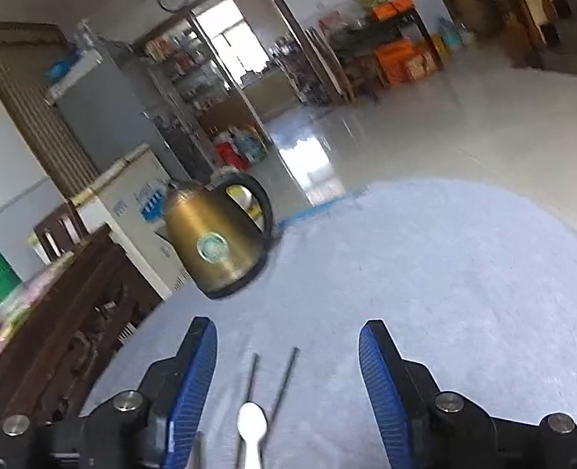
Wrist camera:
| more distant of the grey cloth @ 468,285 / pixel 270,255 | Pixel 270,255. |
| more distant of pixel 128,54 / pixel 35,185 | Pixel 128,54. |
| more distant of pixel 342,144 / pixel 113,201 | Pixel 342,144. |
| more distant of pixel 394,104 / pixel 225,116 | Pixel 225,116. |
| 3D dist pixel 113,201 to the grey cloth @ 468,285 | 5.7 feet. |
